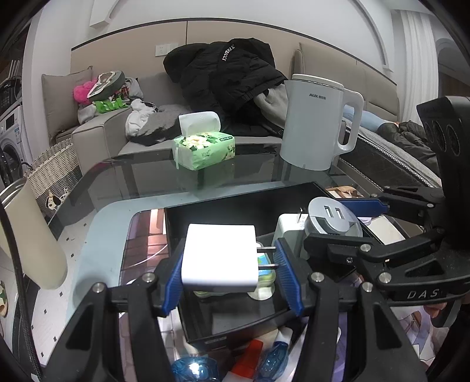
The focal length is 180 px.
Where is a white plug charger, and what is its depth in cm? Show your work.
Location: (218, 257)
Endpoints: (182, 257), (257, 259)
Size in pixels = √((257 - 182)² + (259 - 257)²) = 75 px
Real size ≈ 4.2 cm
Distance = focal length · real size / size in pixels = 180 · 4.2 / 75 = 10.1 cm
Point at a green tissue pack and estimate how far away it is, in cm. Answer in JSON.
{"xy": [204, 150], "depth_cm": 34.9}
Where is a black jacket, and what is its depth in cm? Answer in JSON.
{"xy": [229, 79], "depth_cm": 72.9}
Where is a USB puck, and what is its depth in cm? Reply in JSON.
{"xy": [333, 220], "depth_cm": 13.2}
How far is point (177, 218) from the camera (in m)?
0.162
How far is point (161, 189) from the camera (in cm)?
31.9
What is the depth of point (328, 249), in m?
0.106
